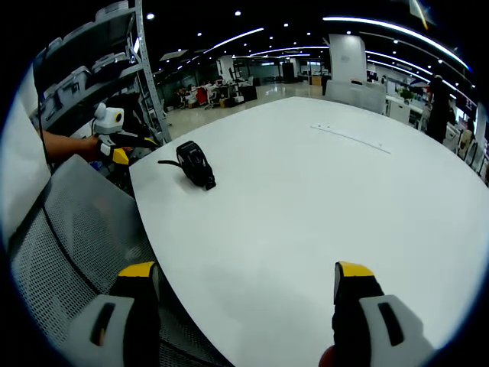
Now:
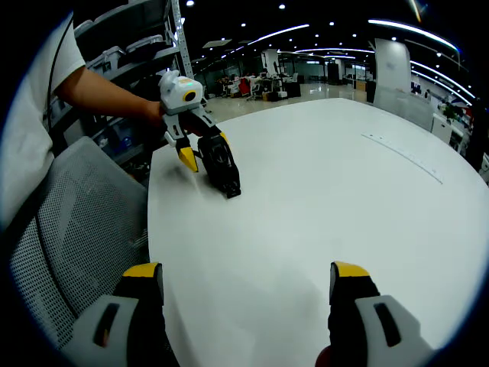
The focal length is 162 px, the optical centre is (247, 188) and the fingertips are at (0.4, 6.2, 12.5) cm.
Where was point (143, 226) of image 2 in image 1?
[137, 230]
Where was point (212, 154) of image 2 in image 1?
[190, 156]
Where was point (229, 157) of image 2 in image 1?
[203, 158]
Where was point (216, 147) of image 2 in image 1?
[193, 152]
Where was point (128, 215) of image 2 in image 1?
[123, 221]
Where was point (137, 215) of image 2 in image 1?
[130, 221]
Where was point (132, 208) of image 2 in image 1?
[125, 215]
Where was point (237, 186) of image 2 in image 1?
[212, 180]
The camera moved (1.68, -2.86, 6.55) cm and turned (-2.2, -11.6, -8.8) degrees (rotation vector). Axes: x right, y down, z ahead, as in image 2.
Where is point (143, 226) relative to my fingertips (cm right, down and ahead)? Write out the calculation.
In image 1: (137, 230)
Lens distortion: too large to triangulate
Estimated depth ≈ 26.1 cm
Right of the camera ≈ -20.2 cm
Down from the camera ≈ 7.3 cm
Offset = (right, down, depth) - fingertips = (-20.2, 7.3, 26.1) - (0.4, 6.2, 12.5) = (-20.6, 1.1, 13.6) cm
Between the fingers? no
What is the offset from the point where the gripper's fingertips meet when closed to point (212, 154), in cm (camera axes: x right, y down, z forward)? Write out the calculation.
In image 1: (190, 156)
Lens distortion: too large to triangulate
Estimated depth ≈ 24.5 cm
Right of the camera ≈ -5.5 cm
Down from the camera ≈ -5.5 cm
Offset = (right, down, depth) - fingertips = (-5.5, -5.5, 24.5) - (0.4, 6.2, 12.5) = (-5.9, -11.7, 12.0) cm
Between the fingers? no
